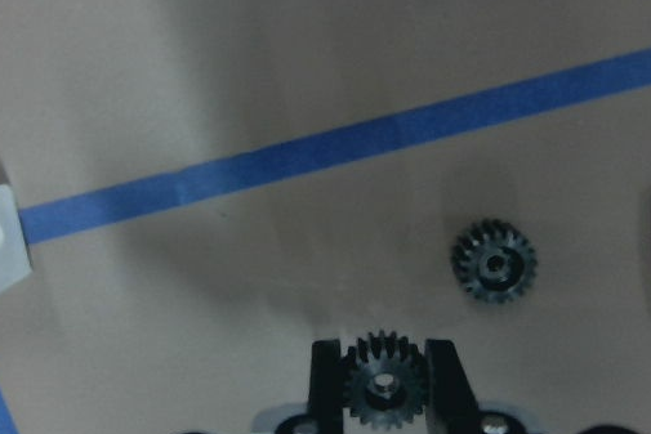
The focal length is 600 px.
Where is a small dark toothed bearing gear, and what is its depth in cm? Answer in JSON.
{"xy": [494, 258], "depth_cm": 16.8}
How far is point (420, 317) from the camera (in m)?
0.17
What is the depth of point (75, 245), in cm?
16.3
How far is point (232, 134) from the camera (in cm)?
15.9
